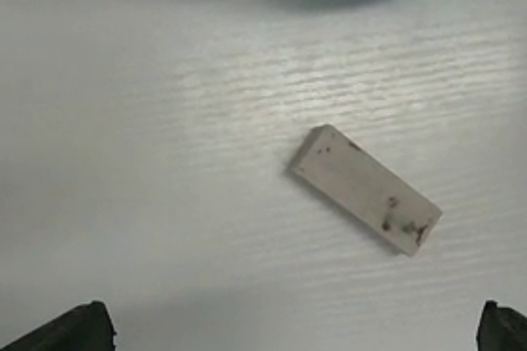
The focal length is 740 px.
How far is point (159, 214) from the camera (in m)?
0.25
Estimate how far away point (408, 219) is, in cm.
26.7
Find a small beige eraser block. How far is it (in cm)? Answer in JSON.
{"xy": [329, 161], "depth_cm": 25.9}
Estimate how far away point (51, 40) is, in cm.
23.9
